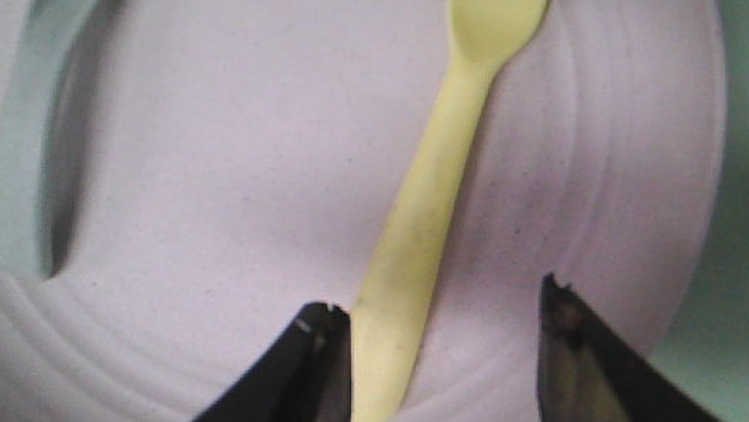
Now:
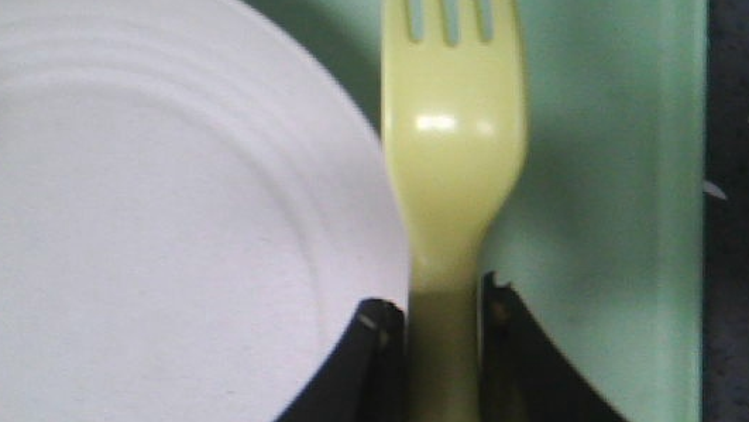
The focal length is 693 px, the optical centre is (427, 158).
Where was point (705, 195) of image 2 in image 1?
out of view
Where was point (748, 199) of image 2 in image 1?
out of view
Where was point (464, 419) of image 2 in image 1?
moved
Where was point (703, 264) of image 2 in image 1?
out of view
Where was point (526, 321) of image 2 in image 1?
on the gripper
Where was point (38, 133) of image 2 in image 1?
out of view
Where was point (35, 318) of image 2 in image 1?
[261, 64]
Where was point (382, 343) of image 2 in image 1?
on the gripper
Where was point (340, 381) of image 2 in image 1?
on the gripper
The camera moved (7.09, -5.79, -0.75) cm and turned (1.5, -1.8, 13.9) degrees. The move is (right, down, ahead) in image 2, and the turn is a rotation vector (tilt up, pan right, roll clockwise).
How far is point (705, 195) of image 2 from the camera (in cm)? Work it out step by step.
Same point in image 1: out of view, so can't triangulate
Estimated depth ~ 19.6 cm
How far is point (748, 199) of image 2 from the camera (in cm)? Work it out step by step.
Same point in image 1: out of view, so can't triangulate
Estimated depth ~ 19.5 cm
